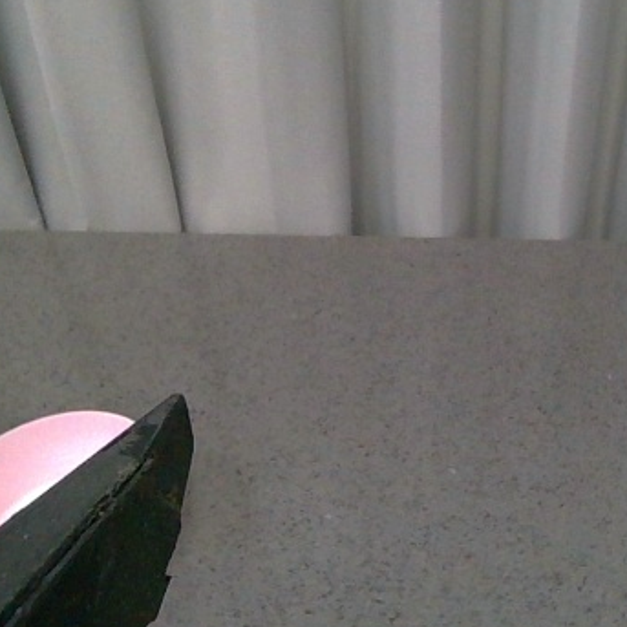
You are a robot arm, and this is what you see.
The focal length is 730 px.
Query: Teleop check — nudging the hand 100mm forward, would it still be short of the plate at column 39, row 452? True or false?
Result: True.
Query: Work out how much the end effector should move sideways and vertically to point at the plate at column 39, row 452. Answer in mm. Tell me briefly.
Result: 240mm to the left and 260mm down in the gripper's frame.
